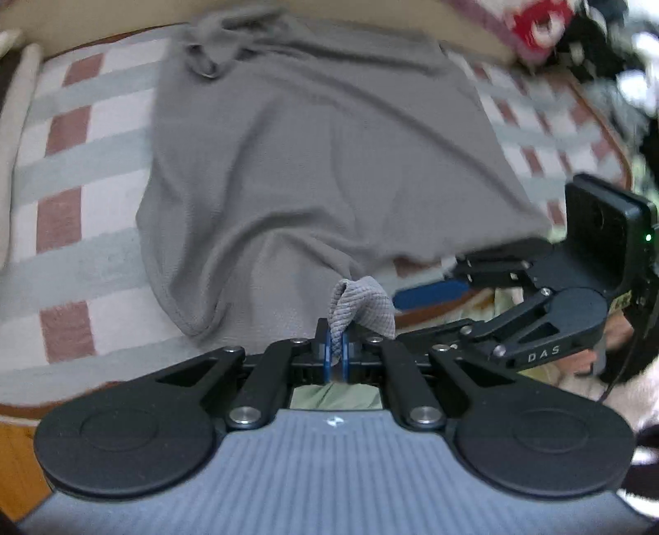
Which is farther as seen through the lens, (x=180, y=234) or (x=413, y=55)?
(x=413, y=55)

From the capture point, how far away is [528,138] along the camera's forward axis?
558 millimetres

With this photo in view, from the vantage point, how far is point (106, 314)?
0.24 meters

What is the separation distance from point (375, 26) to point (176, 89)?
0.43m

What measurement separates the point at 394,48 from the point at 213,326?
1.859ft

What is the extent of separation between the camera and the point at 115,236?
0.26 meters

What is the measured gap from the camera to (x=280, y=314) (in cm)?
26.9

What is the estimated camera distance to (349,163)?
1.200ft

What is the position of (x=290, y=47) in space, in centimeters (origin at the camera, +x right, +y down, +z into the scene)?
(-6.4, -32.8, 38.3)

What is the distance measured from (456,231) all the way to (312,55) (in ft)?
1.13

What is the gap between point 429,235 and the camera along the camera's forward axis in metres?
0.38

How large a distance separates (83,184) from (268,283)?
0.25 meters

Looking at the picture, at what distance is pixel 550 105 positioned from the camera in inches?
27.18

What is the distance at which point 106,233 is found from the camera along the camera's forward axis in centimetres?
25.8

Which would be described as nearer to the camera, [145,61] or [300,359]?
[300,359]

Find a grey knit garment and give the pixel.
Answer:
(321, 164)

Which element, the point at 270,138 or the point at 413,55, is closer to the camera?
the point at 270,138

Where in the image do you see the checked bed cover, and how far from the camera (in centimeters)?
[82, 164], 26.2 centimeters

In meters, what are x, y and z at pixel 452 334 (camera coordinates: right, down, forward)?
(0.081, 0.049, 0.190)
